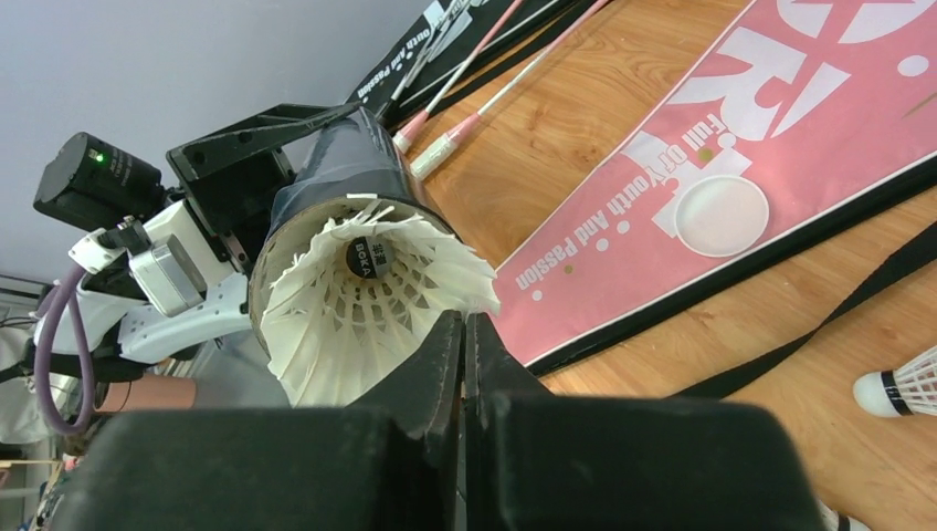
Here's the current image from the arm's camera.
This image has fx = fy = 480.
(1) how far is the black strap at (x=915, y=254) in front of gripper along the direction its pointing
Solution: 116 millimetres
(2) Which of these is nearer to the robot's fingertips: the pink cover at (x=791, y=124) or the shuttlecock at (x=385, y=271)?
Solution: the shuttlecock
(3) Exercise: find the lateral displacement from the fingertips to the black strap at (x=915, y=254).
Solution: right: 296 millimetres
